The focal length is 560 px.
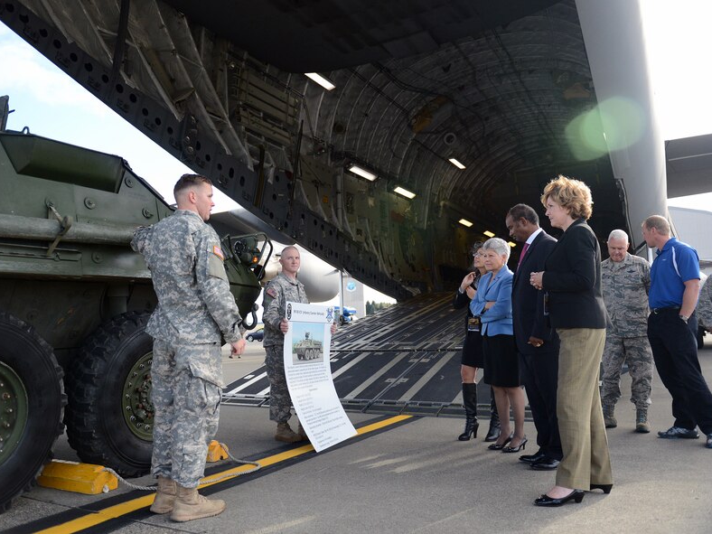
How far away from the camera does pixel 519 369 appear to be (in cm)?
446

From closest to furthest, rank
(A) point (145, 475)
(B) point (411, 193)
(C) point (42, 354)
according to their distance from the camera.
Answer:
1. (C) point (42, 354)
2. (A) point (145, 475)
3. (B) point (411, 193)

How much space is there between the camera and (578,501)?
10.0ft

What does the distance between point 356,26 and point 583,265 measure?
26.4ft

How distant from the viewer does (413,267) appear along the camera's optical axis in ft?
57.9

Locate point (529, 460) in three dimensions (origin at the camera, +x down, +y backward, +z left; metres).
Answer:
(1.39, -4.01, -1.24)

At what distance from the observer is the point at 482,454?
4.36 m

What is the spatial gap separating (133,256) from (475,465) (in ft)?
9.36

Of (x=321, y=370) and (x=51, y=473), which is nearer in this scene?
(x=51, y=473)

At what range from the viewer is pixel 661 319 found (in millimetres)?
4758

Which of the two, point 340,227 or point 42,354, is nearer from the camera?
point 42,354

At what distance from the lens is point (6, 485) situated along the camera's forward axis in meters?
3.03

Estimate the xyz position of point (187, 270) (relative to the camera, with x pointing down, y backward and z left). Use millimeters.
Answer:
(20, -3151, 944)

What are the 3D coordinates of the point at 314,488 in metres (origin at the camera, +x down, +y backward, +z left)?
(1.38, -3.51, 0.26)

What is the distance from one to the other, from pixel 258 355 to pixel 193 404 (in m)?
16.8

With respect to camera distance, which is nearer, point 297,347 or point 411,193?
point 297,347

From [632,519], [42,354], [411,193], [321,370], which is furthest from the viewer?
[411,193]

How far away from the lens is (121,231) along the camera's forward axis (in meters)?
3.83

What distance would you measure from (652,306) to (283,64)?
29.0ft

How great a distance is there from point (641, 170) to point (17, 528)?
9.38 m

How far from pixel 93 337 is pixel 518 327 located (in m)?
2.93

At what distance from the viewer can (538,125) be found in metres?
18.1

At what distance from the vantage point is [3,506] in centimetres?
302
